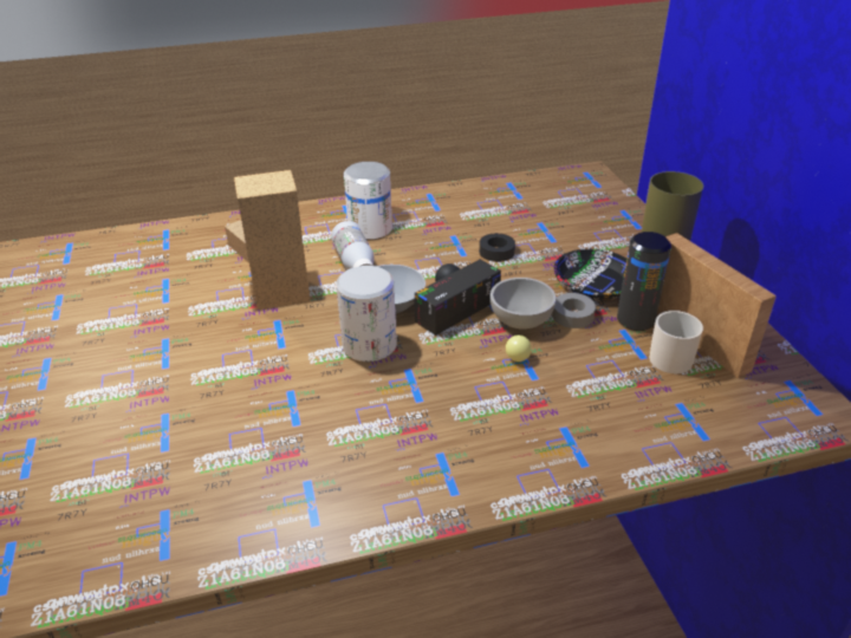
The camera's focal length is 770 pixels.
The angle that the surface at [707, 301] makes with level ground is 90 degrees.
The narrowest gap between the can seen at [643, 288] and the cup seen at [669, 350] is 3.4 cm.
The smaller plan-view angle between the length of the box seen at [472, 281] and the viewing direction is 49 degrees.
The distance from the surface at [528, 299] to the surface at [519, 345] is 12.8 cm.
